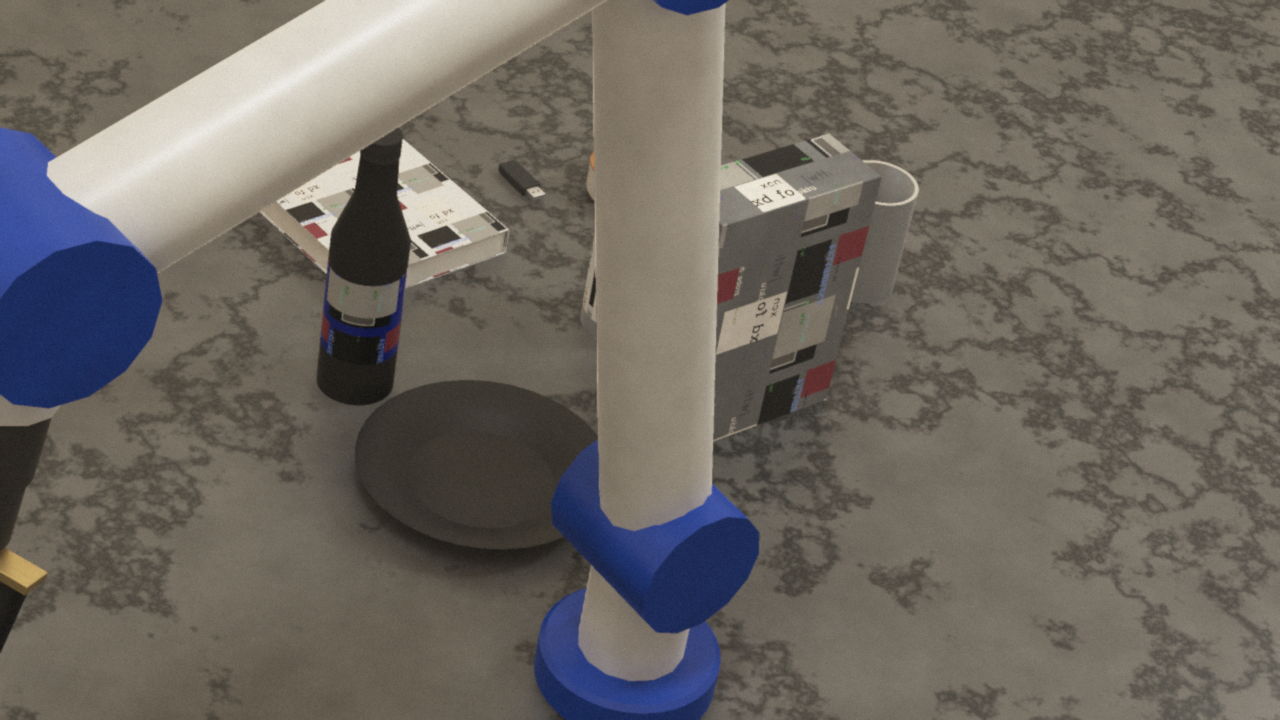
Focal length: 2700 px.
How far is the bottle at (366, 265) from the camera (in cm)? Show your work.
True size ≈ 5.9 cm
Edges: (328, 261), (407, 270)
Size in the image = sqrt((407 - 328)^2 + (270 - 261)^2) = 80 px
Depth = focal length * true size / size in the image = 2700 * 5.9 / 80 = 199.1 cm
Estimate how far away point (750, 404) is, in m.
2.11
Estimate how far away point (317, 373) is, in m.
2.09
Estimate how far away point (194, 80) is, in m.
1.35
